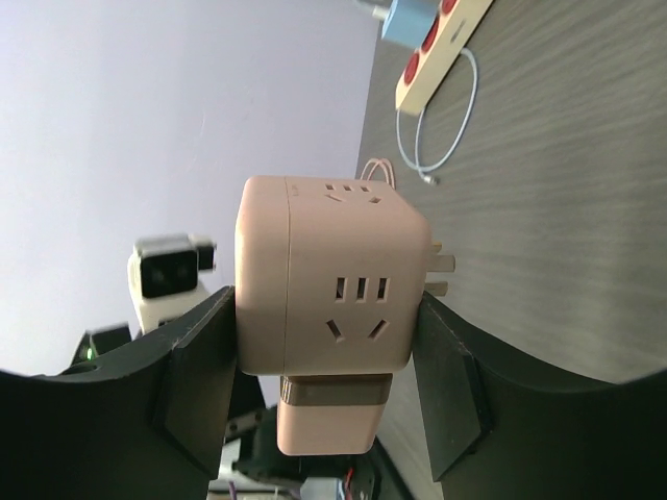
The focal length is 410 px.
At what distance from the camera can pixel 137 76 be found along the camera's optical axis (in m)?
0.735

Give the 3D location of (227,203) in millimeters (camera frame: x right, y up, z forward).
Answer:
(-207, 88, 785)

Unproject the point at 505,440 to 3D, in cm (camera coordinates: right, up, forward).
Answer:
(2.8, -3.2, 6.7)

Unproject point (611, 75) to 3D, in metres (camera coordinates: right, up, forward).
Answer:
(0.157, 0.099, 0.229)

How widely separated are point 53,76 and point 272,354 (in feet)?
2.698

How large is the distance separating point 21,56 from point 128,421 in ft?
2.903

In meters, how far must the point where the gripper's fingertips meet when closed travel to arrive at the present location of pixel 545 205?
0.190

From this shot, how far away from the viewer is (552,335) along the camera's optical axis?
24.6cm

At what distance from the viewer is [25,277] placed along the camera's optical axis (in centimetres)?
72.6

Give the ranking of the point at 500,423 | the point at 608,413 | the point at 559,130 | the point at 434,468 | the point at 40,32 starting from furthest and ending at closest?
the point at 40,32 → the point at 559,130 → the point at 434,468 → the point at 500,423 → the point at 608,413

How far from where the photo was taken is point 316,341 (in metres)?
0.126

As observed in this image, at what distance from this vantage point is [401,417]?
0.434 meters

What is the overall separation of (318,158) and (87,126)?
1.387 ft

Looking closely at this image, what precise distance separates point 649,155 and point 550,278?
0.087 meters

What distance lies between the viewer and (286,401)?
144 millimetres

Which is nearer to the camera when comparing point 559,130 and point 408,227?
point 408,227

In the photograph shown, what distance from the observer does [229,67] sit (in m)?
0.764

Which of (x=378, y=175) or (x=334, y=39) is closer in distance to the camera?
(x=378, y=175)

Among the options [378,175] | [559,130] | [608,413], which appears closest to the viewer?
[608,413]

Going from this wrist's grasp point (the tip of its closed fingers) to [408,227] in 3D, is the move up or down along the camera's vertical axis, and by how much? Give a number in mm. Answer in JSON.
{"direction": "up", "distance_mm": 24}

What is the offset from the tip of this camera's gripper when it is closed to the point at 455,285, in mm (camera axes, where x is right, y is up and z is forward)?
(111, -15, 215)

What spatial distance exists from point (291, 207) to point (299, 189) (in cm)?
1.8

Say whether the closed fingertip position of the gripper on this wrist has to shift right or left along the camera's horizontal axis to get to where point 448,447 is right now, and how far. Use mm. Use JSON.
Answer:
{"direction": "right", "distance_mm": 31}

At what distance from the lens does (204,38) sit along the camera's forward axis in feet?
2.464

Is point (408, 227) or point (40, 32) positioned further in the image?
point (40, 32)

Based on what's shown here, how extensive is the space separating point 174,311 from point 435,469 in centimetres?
23.9

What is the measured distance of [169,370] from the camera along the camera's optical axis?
3.18 inches
